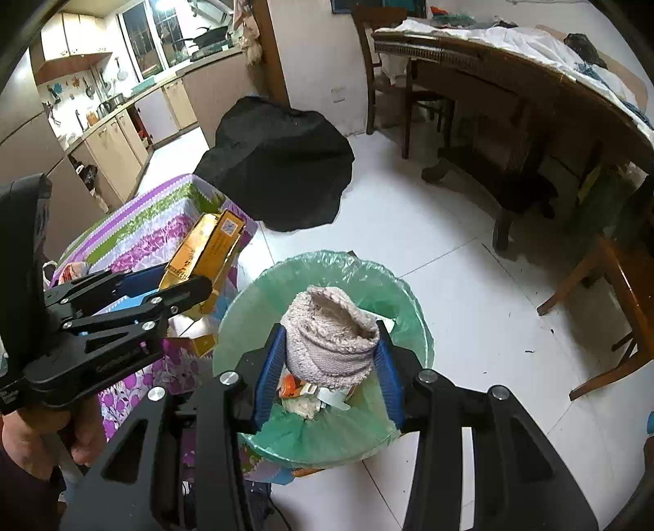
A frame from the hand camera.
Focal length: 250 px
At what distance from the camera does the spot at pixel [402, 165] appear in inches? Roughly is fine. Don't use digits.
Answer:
forty-nine inches
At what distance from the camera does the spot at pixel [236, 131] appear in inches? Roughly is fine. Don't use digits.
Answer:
forty-two inches
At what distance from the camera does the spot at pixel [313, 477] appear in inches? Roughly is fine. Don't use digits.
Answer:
twenty inches
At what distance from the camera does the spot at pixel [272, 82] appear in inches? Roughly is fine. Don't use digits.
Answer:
forty-five inches
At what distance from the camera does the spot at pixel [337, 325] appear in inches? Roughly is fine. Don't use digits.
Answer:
four inches
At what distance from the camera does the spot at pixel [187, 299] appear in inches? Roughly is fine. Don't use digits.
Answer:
five inches
